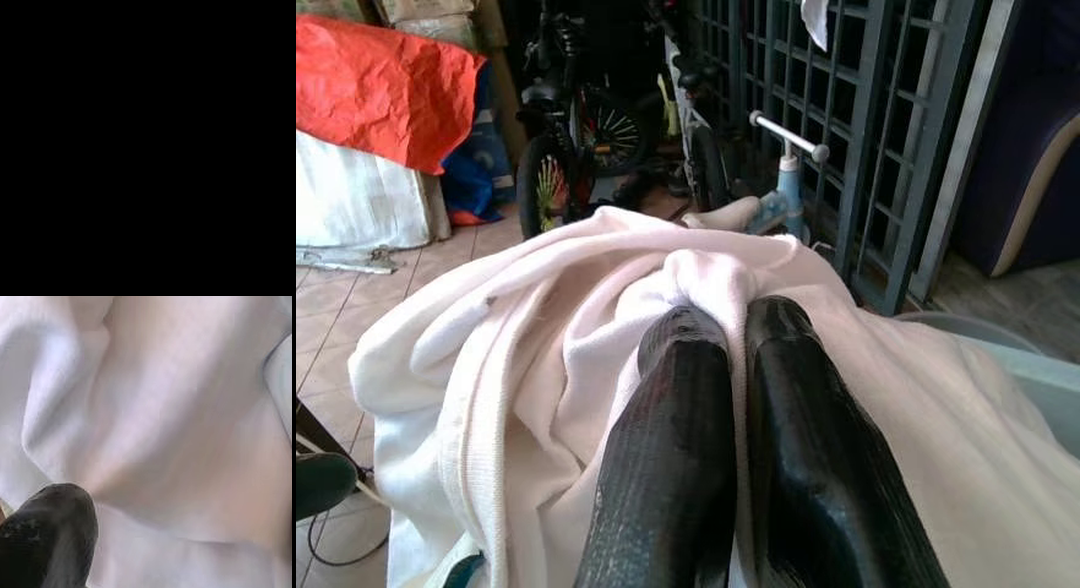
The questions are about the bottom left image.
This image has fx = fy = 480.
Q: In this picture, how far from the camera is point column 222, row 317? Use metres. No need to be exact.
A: about 0.10 metres
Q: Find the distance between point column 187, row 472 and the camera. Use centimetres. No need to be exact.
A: about 11 centimetres
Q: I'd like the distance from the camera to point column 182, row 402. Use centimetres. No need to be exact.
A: about 10 centimetres
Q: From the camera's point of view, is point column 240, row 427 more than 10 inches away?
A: no
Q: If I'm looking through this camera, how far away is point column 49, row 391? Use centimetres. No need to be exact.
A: about 10 centimetres
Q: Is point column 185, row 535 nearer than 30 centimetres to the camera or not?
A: yes
